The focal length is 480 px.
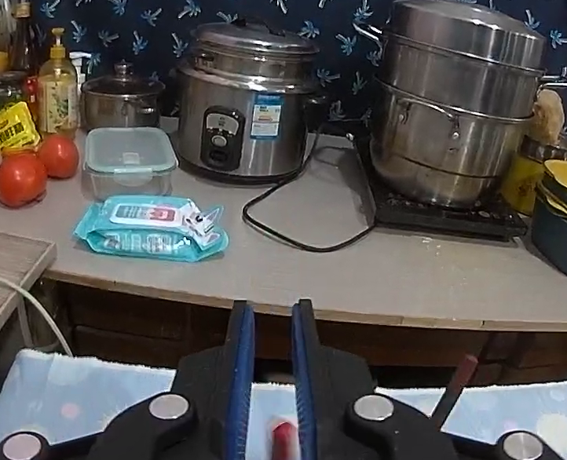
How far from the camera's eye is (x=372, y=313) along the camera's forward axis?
581 mm

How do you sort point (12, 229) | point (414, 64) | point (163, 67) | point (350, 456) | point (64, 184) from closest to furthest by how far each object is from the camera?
point (350, 456) → point (12, 229) → point (414, 64) → point (64, 184) → point (163, 67)

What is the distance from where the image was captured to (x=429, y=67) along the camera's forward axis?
682 mm

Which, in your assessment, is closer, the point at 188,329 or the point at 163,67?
the point at 188,329

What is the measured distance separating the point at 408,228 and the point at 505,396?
13.95 inches

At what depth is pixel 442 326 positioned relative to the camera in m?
0.590

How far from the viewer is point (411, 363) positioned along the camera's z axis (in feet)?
2.486

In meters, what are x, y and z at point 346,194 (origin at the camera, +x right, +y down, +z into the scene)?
(0.115, -0.064, 0.872)

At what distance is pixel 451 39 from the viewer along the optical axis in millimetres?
648

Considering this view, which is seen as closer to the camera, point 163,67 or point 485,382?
point 485,382

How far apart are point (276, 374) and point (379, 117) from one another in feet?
1.500

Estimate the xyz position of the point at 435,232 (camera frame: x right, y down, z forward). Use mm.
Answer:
(255, 7, 786)

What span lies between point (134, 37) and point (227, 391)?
3.567ft

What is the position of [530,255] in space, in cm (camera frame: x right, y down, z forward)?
(42.7, 5.1, 75.9)

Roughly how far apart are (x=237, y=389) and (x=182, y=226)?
544 millimetres

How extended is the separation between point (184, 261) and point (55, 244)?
170 millimetres

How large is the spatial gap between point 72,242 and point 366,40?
735 mm

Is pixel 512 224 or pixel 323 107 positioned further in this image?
pixel 323 107

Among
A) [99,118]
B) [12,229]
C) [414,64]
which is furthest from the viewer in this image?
[99,118]

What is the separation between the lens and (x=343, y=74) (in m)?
1.038

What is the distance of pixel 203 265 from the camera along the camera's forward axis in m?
0.619

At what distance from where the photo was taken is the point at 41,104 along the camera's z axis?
840 mm

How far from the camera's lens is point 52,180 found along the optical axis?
0.754 m
